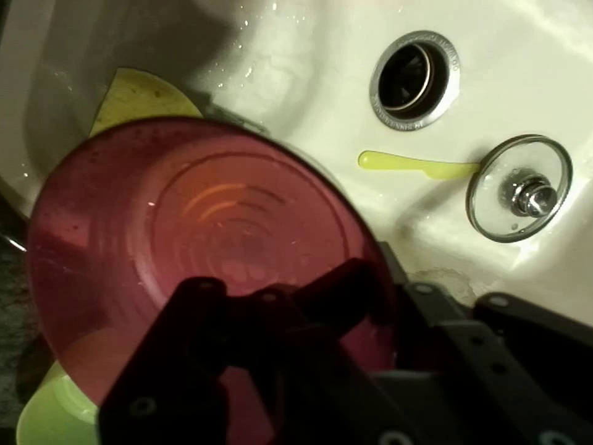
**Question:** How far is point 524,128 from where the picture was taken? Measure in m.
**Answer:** 0.592 m.

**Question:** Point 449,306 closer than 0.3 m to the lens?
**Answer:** Yep.

